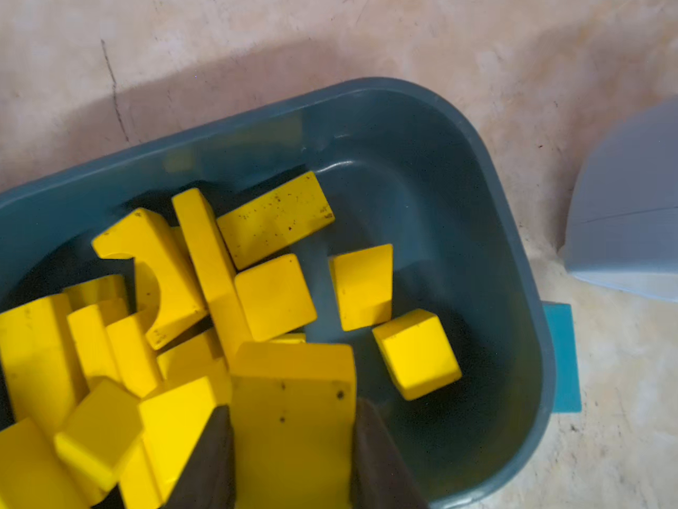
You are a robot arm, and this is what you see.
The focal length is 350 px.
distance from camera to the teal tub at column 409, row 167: 20 centimeters
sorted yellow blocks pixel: column 275, row 295
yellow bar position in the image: column 294, row 469
